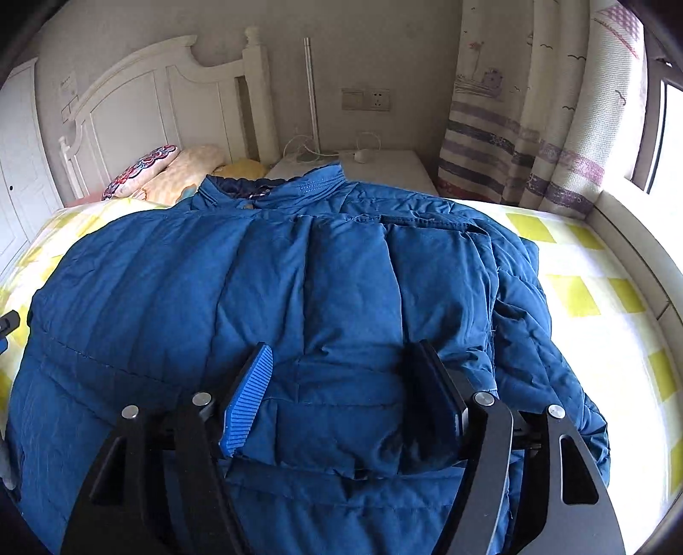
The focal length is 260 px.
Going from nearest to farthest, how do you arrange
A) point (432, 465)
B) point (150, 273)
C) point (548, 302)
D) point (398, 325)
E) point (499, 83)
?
point (432, 465), point (398, 325), point (150, 273), point (548, 302), point (499, 83)

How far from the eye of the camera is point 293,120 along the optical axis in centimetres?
84.3

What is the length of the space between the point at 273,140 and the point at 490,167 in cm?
76.1

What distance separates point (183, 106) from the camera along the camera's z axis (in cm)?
74.9

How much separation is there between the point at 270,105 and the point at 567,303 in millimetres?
1030

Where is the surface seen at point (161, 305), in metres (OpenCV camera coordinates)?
(-0.104, 0.012, 0.125)

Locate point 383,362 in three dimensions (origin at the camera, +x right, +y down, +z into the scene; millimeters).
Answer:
(16, 32, 105)

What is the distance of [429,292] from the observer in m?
0.12

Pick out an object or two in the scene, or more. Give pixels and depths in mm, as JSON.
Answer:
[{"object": "folded sleeve", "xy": [342, 410], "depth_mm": 94}, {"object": "white nightstand", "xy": [384, 171], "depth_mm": 734}]

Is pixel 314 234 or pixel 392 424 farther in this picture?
pixel 314 234

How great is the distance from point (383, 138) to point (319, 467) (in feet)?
3.33

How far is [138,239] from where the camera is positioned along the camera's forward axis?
0.17m

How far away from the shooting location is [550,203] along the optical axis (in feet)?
0.98

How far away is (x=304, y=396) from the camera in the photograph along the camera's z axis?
0.321 feet

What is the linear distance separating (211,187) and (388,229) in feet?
0.85

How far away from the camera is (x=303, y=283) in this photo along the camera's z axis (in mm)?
130

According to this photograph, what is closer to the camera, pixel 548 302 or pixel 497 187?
pixel 548 302

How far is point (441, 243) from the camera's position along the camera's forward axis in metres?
0.14
